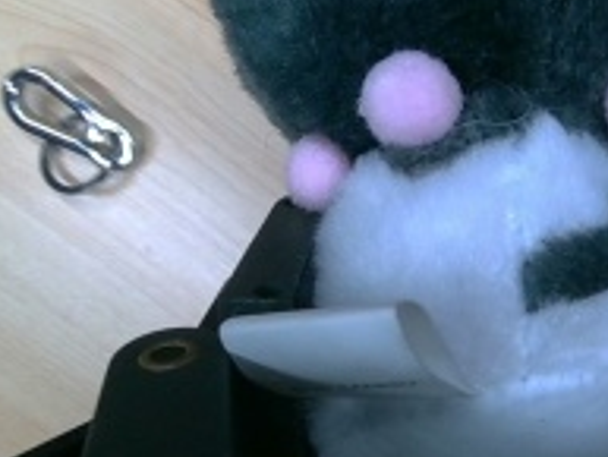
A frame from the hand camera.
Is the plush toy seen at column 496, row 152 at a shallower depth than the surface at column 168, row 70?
Yes
